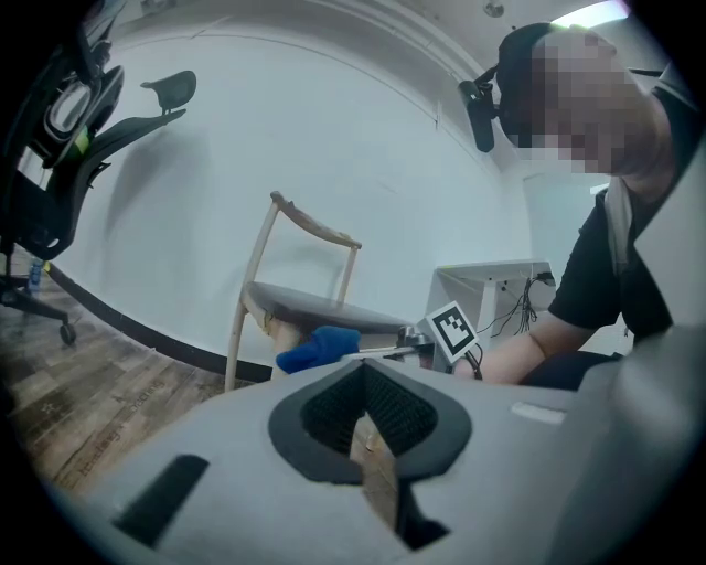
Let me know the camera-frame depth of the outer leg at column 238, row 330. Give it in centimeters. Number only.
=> 38.4
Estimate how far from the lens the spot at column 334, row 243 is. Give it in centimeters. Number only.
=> 65.9
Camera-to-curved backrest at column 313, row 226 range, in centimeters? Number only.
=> 57.7
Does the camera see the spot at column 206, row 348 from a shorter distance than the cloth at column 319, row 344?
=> No
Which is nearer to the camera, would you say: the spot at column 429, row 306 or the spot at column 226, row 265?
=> spot at column 226, row 265
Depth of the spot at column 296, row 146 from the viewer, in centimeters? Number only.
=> 64.8
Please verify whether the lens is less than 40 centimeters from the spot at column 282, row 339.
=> Yes
